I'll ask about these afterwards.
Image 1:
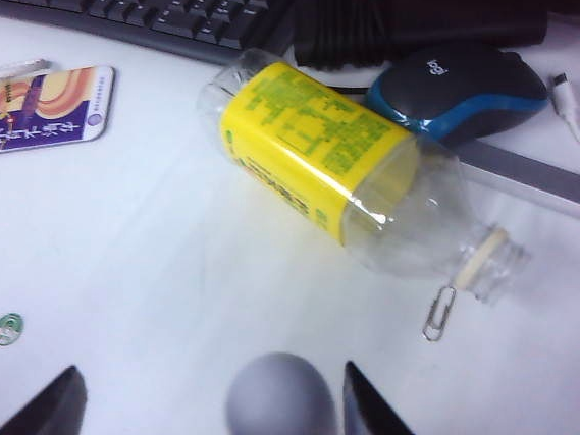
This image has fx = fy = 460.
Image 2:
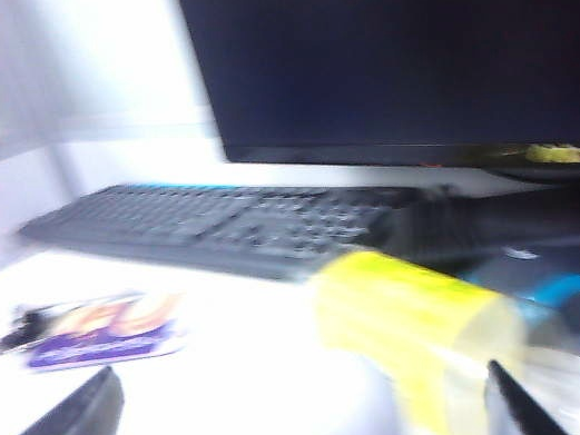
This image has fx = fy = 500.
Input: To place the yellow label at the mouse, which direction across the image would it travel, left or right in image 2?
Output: right
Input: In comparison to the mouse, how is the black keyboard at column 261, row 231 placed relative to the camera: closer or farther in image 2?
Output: farther
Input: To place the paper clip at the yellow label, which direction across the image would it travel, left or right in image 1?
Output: left
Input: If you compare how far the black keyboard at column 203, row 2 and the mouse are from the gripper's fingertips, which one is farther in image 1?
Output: the black keyboard
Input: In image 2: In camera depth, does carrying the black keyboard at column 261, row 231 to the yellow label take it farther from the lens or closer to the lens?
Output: closer
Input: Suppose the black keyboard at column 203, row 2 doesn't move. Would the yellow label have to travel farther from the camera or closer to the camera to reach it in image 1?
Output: farther
